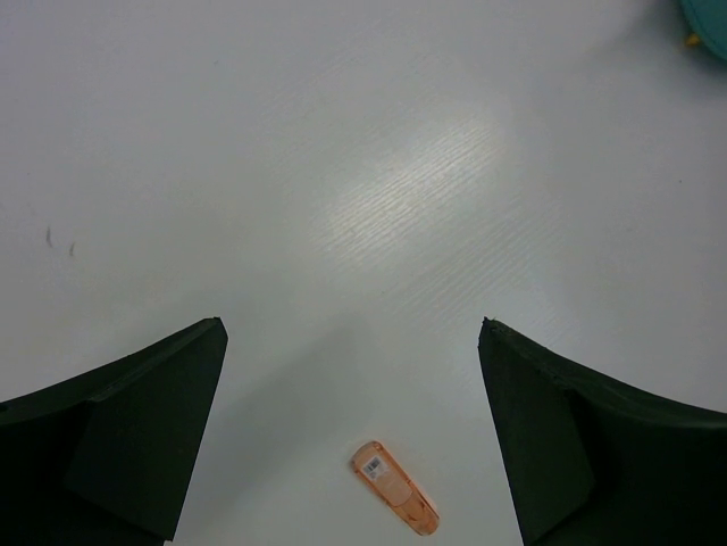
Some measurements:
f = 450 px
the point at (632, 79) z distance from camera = 36.9cm.
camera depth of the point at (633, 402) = 7.8cm.
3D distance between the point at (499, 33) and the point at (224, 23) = 21.1cm.
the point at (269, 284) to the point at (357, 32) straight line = 20.0cm.
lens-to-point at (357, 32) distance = 33.3cm.
